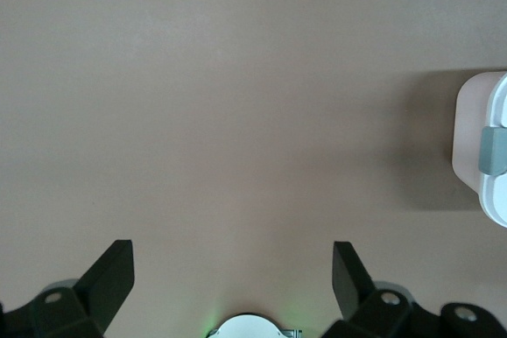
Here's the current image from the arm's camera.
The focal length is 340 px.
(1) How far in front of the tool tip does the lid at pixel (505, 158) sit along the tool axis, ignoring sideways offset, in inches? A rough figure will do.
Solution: 11 inches
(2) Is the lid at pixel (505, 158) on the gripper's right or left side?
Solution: right
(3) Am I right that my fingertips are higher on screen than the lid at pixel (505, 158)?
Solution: no
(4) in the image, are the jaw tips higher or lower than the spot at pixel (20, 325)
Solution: higher
